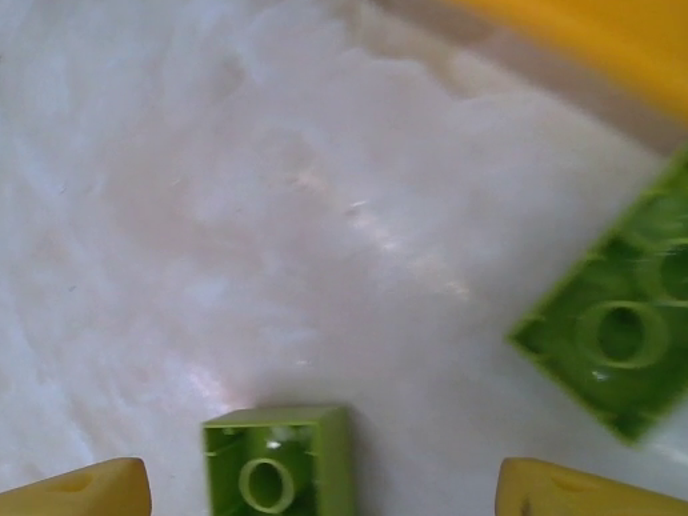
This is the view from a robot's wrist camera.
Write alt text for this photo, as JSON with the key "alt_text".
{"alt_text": "Two green toy bricks with their hollow undersides showing on a pale marbled surface, with yellow gripper fingertips at the bottom edge."}
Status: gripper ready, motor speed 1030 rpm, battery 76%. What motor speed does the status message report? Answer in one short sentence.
The motor speed is 1030 rpm.
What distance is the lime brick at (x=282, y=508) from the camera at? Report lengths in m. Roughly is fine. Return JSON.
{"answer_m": 0.12}
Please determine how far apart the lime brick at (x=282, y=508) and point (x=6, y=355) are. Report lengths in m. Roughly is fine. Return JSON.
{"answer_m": 0.12}
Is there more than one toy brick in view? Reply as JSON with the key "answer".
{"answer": "yes"}
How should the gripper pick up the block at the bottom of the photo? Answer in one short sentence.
Close the fingers gently on two opposite outer walls and lift it straight up.
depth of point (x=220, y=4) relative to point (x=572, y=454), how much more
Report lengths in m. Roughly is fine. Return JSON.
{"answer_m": 0.04}
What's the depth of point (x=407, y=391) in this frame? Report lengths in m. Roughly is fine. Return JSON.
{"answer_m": 0.13}
